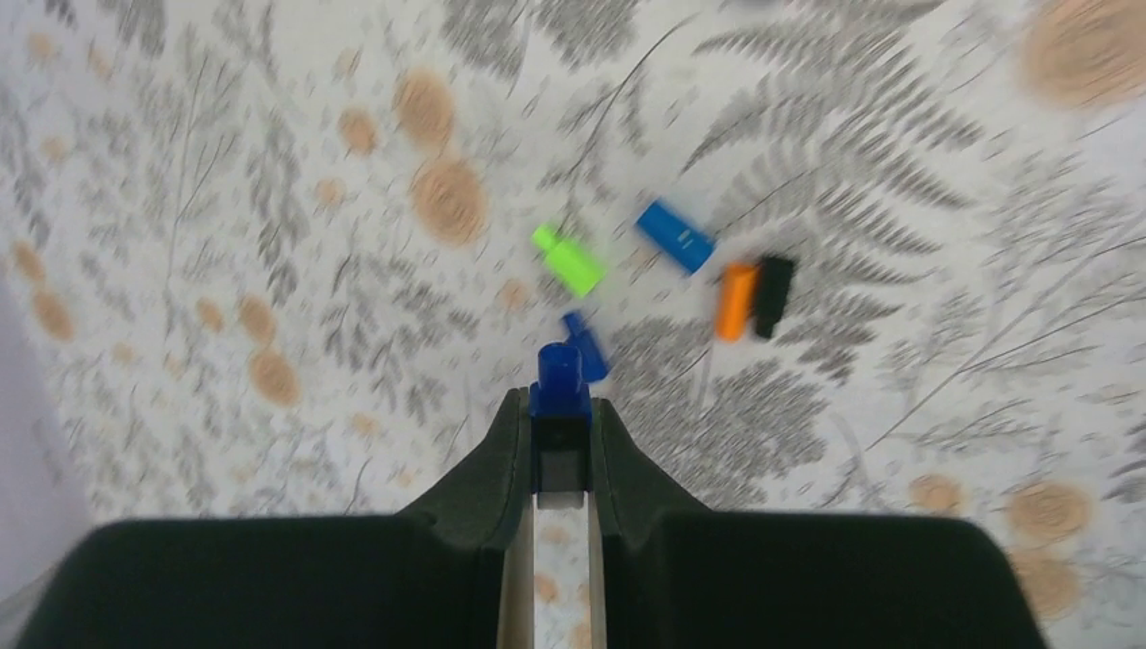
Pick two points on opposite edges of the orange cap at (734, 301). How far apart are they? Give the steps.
Physical span: about 3.1 cm
Opposite edges: (728, 339), (742, 263)
Span in pixels = sqrt((742 - 728)^2 + (339 - 263)^2) = 77 px
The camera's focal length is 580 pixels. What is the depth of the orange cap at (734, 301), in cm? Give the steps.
Distance from the camera = focal length * physical span / span in pixels = 580 * 3.1 / 77 = 23.4 cm
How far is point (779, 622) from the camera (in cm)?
3.1
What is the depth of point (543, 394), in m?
0.119
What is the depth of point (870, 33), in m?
0.190
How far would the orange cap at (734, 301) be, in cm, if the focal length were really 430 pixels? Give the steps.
Distance from the camera = focal length * physical span / span in pixels = 430 * 3.1 / 77 = 17.3 cm
